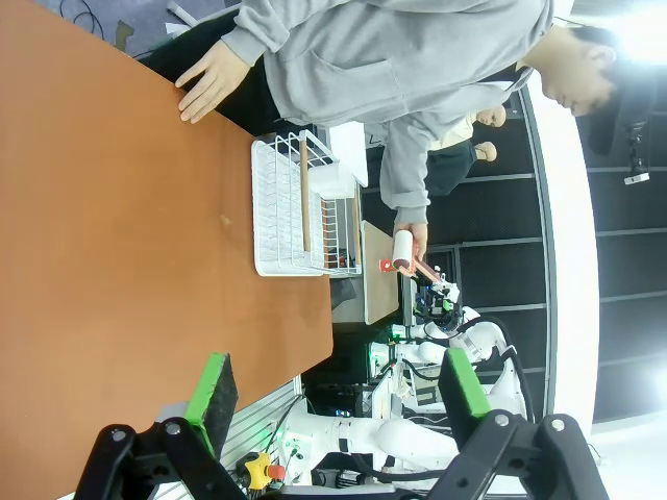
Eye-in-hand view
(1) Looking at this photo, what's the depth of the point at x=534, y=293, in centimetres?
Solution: 343.3
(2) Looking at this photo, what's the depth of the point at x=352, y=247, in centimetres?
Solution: 187.2
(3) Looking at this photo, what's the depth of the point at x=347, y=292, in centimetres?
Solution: 226.2
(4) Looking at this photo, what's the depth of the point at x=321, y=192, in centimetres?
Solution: 113.3
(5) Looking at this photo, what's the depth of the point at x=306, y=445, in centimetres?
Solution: 101.0
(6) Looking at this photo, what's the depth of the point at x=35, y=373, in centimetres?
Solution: 29.3
